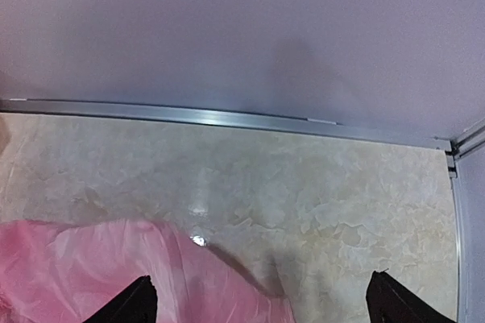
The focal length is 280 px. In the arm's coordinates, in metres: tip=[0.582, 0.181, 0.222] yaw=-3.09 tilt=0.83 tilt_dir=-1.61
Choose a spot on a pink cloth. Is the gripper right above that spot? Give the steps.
Pink cloth: pixel (61, 270)
Going straight down, the gripper lands at: (244, 272)
Gap right in the picture ≈ -0.219 m
Gap up in the picture ≈ -0.016 m
Picture right, in the arm's axes = (cos(yaw), sin(yaw)) = (cos(-3.09), sin(-3.09)) = (-0.999, -0.052)
Picture up, in the arm's axes = (-sin(yaw), cos(yaw)) = (0.052, -0.999)
Move = gap right * picture right + gap up * picture up = -0.219 * (-0.999, -0.052) + (-0.016) * (0.052, -0.999) = (0.218, 0.027) m
Goal = tip + move = (0.582, 0.181) + (0.218, 0.027) = (0.800, 0.208) m
Length of the move = sqrt(0.218^2 + 0.027^2) = 0.220 m
Lined up (within 0.02 m)? 0.220 >= 0.02, so no
